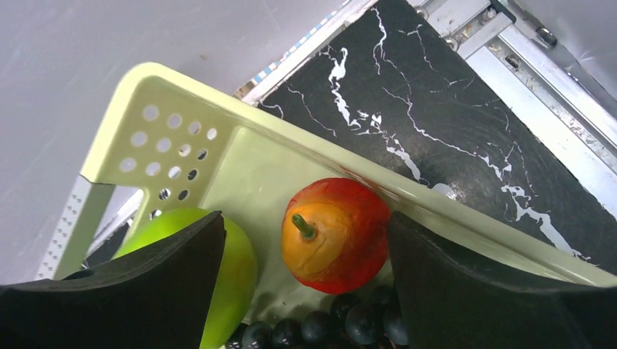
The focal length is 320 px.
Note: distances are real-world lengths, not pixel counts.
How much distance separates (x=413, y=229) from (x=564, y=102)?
14.3 cm

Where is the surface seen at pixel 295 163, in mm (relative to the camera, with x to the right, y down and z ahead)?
(-9, -9, 203)

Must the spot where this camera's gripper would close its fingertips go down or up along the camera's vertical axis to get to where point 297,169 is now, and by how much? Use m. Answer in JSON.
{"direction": "up", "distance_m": 0.024}

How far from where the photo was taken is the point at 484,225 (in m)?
0.096

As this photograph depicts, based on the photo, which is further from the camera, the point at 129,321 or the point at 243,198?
the point at 243,198

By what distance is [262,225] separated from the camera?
20.7cm

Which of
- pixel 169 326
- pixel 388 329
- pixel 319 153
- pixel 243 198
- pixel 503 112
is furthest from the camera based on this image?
pixel 243 198

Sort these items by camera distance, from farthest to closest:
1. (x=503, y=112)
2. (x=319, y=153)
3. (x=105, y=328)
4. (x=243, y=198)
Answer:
(x=243, y=198), (x=503, y=112), (x=319, y=153), (x=105, y=328)

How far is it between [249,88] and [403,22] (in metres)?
0.111

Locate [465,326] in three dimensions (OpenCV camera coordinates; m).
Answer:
(0.038, 0.036, 0.077)

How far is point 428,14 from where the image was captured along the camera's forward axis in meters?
0.204

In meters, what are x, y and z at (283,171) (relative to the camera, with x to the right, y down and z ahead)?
(-0.017, -0.004, 0.205)

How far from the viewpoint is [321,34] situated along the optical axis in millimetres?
212

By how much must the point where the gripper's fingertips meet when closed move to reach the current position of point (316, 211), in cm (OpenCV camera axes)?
(0.5, -0.6, -2.6)

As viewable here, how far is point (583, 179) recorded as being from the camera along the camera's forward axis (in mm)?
170

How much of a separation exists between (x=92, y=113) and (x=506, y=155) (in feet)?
0.749

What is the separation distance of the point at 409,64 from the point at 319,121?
0.064m

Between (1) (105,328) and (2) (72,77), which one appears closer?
(1) (105,328)

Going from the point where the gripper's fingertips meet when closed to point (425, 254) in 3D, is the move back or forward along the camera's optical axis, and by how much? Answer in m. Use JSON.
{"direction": "back", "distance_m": 0.046}

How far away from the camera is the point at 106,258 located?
10.00 inches

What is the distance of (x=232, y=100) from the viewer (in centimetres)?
12.8

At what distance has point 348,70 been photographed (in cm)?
20.2

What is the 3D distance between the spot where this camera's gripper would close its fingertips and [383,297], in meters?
0.060

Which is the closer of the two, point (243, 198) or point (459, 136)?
point (459, 136)

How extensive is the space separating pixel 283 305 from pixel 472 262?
0.456 ft

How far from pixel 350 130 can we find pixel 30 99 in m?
0.166

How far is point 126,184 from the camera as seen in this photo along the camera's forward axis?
0.157 meters
